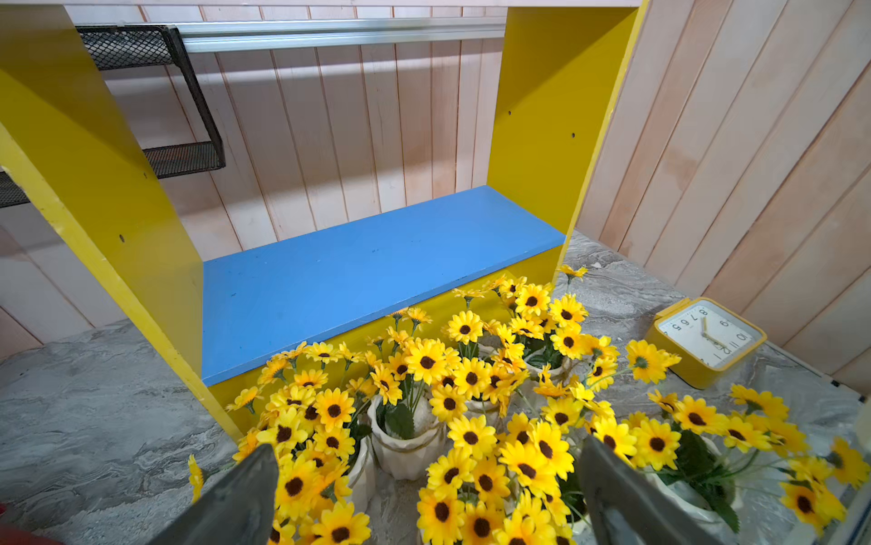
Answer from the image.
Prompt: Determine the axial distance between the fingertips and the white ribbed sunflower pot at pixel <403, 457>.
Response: 13.9 centimeters

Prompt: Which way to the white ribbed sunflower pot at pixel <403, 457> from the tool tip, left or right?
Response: left

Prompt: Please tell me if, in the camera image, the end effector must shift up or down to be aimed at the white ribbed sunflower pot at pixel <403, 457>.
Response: down

